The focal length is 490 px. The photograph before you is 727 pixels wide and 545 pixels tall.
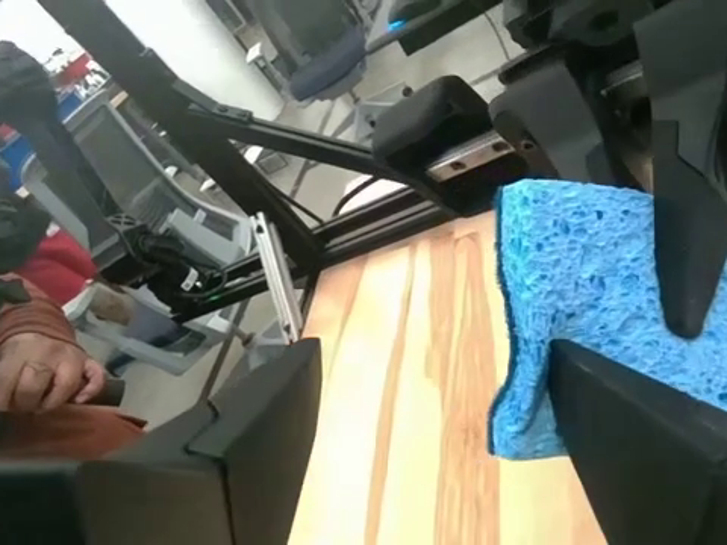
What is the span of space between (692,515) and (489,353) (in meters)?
0.332

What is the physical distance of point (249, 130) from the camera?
475mm

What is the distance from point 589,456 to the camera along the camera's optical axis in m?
0.085

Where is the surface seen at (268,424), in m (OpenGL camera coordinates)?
(-0.014, -0.023, -0.073)

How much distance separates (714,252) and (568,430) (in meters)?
0.065

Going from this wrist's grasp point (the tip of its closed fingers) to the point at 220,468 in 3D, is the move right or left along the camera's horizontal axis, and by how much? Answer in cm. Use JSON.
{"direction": "left", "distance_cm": 3.3}

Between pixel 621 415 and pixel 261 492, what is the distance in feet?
0.185

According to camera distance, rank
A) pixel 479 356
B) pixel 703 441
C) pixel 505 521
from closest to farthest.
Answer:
pixel 703 441, pixel 505 521, pixel 479 356

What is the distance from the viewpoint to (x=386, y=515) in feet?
1.140

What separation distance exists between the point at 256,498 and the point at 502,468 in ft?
0.943

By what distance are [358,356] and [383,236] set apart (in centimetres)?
15.6

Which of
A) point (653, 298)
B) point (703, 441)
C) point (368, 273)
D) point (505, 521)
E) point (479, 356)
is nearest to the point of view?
point (703, 441)

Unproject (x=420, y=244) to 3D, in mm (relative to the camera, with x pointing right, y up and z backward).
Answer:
(63, 31, -536)

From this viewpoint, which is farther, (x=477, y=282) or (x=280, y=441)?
(x=477, y=282)

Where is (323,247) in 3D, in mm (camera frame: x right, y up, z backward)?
(-47, 30, -590)

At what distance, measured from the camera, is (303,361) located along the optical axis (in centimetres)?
9.2

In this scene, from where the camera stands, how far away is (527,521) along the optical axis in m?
0.287

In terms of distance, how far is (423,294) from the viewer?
0.477m

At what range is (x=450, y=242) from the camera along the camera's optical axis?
0.507 meters

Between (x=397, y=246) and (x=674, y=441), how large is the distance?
0.499 metres

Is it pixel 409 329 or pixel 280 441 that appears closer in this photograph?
pixel 280 441

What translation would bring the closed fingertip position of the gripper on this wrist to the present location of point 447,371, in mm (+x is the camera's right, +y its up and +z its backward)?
(53, -62, -290)

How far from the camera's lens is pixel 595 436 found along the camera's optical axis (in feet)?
0.271

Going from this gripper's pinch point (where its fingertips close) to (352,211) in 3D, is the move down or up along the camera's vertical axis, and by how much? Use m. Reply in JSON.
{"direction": "up", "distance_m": 0.092}

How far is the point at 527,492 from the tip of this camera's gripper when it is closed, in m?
0.240

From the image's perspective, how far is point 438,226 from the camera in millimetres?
538

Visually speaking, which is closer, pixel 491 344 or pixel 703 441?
pixel 703 441
